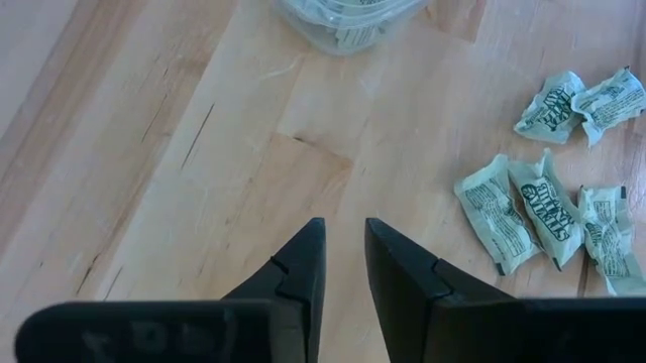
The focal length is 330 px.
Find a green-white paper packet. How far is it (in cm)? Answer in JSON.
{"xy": [482, 192], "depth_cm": 16.7}
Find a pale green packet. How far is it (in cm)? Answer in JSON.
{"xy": [602, 201], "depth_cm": 17.5}
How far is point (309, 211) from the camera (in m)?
0.162
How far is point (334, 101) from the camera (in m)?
0.175
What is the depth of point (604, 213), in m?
0.173
